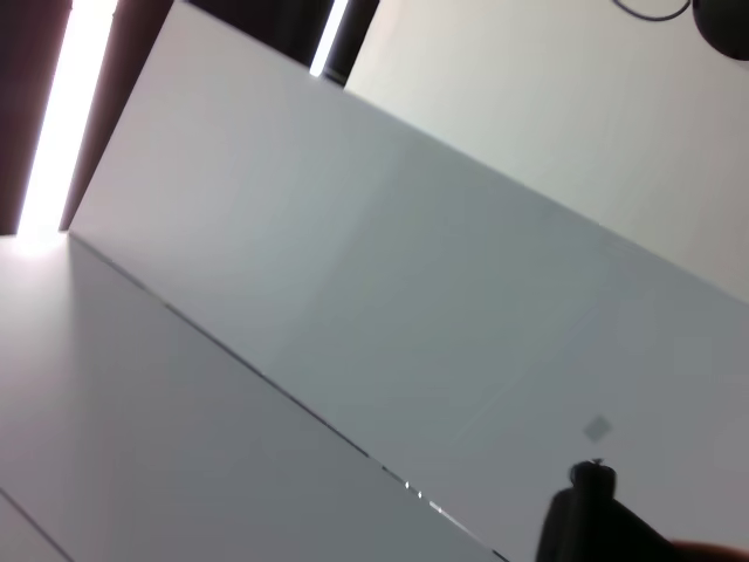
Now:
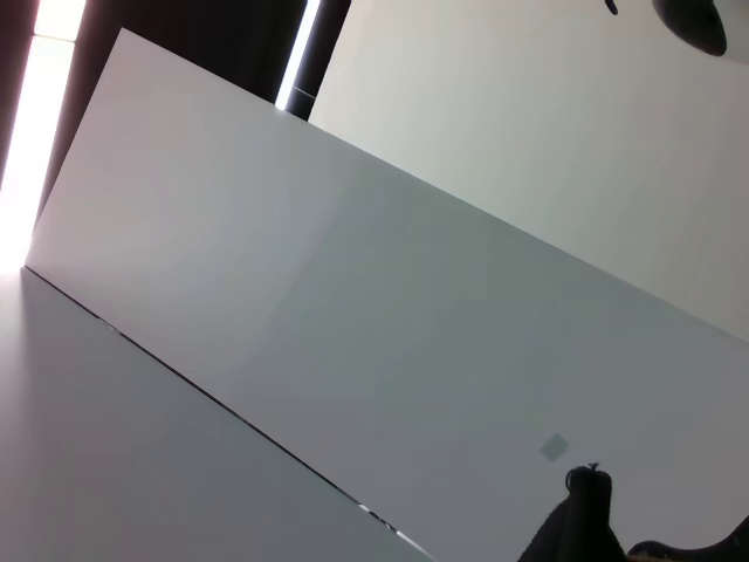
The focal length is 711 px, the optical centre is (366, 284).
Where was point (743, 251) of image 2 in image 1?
out of view
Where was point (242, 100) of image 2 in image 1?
[294, 74]
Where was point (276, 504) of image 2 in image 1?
[316, 473]
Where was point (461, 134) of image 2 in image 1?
[495, 120]
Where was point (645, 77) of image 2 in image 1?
[685, 69]
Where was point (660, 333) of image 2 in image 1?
[709, 319]
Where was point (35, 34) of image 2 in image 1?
[73, 8]
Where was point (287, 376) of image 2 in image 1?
[328, 350]
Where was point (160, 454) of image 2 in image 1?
[205, 420]
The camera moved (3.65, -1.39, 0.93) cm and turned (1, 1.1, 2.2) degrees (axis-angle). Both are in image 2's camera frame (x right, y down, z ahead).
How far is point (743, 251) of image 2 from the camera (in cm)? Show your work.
In image 1: out of view, so can't triangulate
Depth by eye ≈ 158.3 cm
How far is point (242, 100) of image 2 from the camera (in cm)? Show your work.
In image 1: (294, 74)
Lens distortion: small
Without the rotation = (294, 74) rotated by (-1, -1.1, -2.2) degrees = (273, 90)
Disparity in x = 273 - 242 = 31 px
Pixels from centre = 273 - 366 = -93 px
Depth = (focal length · move right - pixels from centre · move ahead) / disparity = (711 · 3.65 - (-93) · 0.93) / 31 = (2595.15 - (-86.49)) / 31 = 2681.64 / 31 = 86.5 cm
